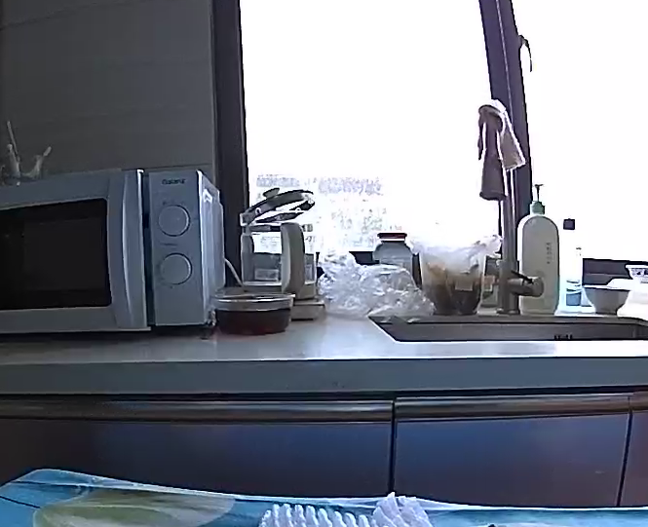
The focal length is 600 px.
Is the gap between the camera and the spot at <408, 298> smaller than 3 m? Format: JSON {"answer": true}
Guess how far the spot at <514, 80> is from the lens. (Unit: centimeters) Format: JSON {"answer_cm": 139.1}
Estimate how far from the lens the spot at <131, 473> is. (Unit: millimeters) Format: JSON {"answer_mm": 674}
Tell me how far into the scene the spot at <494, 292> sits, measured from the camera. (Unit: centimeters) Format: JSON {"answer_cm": 119.5}
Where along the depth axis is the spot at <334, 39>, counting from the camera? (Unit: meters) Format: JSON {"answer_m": 1.373}
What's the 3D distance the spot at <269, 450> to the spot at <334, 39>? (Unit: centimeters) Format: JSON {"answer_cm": 103.1}
